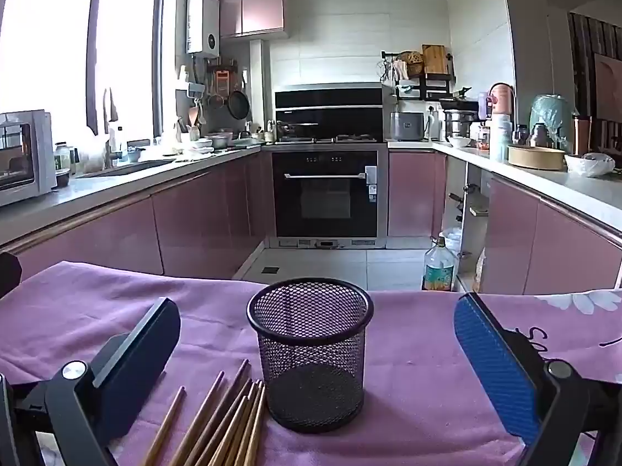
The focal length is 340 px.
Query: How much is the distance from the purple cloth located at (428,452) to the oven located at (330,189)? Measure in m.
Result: 2.19
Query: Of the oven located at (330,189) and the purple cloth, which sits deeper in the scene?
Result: oven
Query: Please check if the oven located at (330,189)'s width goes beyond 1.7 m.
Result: no
